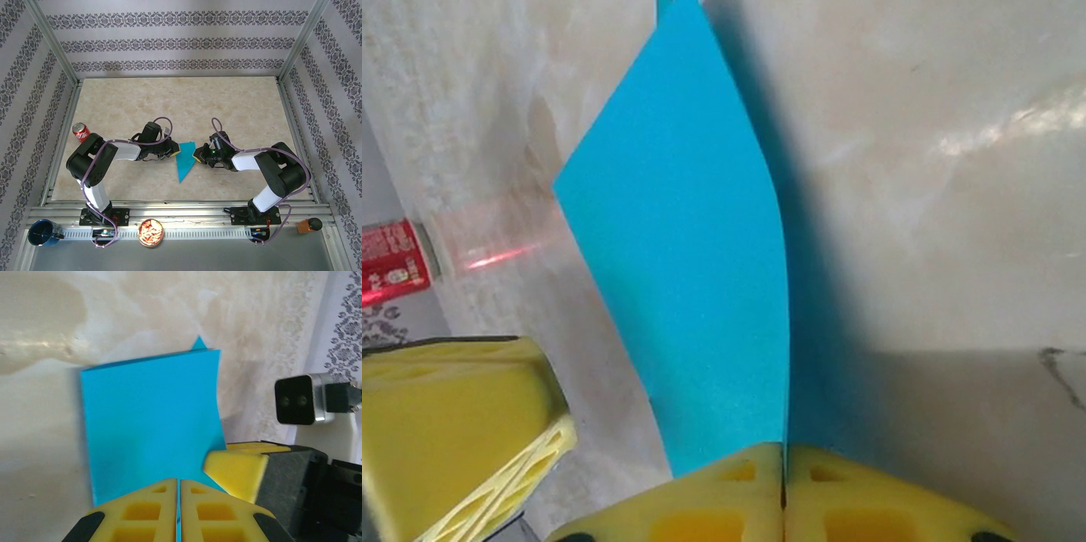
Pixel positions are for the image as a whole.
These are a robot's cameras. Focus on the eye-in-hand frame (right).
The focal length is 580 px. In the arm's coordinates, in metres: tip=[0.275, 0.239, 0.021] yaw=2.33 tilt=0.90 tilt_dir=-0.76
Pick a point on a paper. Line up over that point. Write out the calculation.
Paper: pixel (690, 280)
Where the gripper would land: (836, 440)
Error right in the picture ≈ -0.039 m
Error up in the picture ≈ 0.015 m
Picture right, in the arm's axes = (cos(yaw), sin(yaw)) = (cos(2.33), sin(2.33)) = (-0.688, 0.725)
Picture up, in the arm's axes = (-sin(yaw), cos(yaw)) = (-0.725, -0.688)
Move = error right × picture right + error up × picture up = -0.039 × (-0.688, 0.725) + 0.015 × (-0.725, -0.688) = (0.016, -0.039) m
New position = tip + move = (0.275, 0.239) + (0.016, -0.039) = (0.291, 0.200) m
Length of the move = √(0.016² + (-0.039)²) = 0.042 m
Already lined up (within 0.02 m)? 0.042 ≥ 0.02, so no
